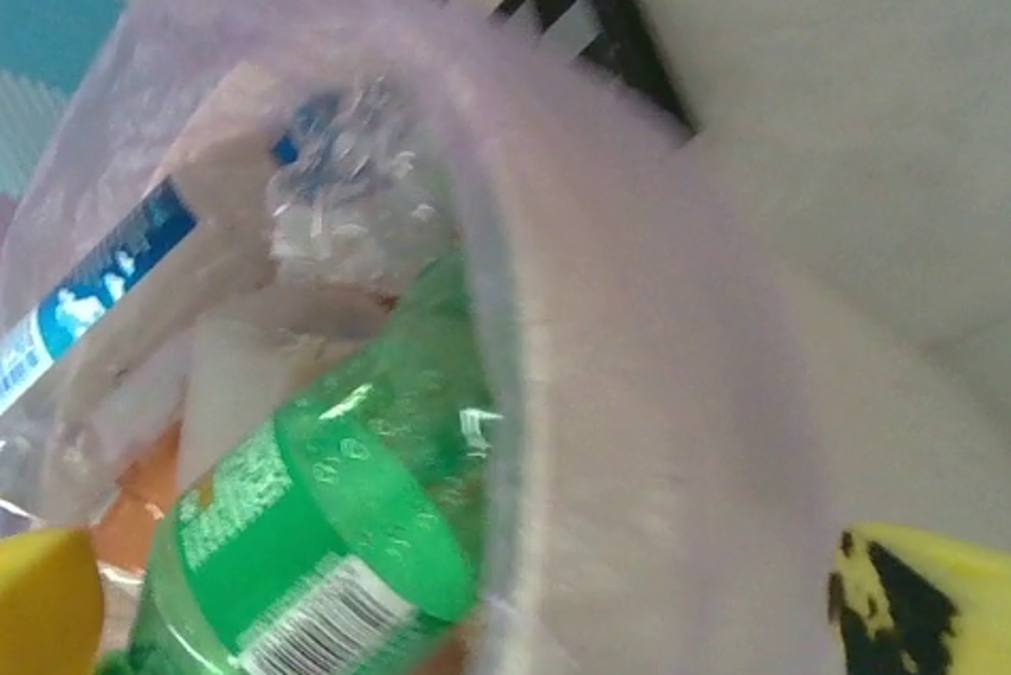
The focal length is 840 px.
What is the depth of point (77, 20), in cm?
63.5
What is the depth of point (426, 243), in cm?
19.0
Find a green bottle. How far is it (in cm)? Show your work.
Position in the image: (316, 565)
Opposite edges: (233, 450), (424, 659)
Size in the image = √((424 - 233)² + (659 - 450)²) = 283 px
True size ≈ 5.8 cm
Depth = focal length · true size / size in the image = 840 · 5.8 / 283 = 17.2 cm
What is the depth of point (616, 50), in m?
0.516
